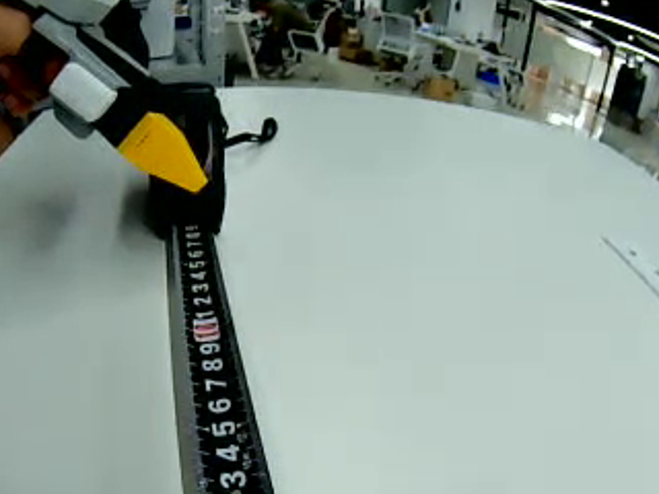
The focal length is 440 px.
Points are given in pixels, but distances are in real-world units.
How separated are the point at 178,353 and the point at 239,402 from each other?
0.041m

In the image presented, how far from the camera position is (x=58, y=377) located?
150 mm

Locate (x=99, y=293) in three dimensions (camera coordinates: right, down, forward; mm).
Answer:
(-116, 21, 199)

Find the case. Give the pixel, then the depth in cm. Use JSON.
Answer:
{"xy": [209, 126], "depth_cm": 23.9}

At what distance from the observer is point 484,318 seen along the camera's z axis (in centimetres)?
22.4

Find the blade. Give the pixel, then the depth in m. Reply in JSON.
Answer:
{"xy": [213, 402], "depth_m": 0.144}

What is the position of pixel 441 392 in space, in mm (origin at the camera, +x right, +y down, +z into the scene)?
(50, 60, 177)

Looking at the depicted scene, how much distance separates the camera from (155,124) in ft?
0.694

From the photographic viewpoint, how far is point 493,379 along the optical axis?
188mm

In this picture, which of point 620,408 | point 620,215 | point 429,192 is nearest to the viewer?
point 620,408

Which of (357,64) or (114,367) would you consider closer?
(114,367)

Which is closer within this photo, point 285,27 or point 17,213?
point 17,213

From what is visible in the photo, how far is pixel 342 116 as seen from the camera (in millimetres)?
509

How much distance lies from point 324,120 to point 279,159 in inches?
5.60

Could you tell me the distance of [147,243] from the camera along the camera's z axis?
241mm

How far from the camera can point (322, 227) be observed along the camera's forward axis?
276 mm

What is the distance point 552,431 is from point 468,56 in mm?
5057

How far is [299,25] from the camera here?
419.4cm

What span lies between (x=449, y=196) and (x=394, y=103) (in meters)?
0.305
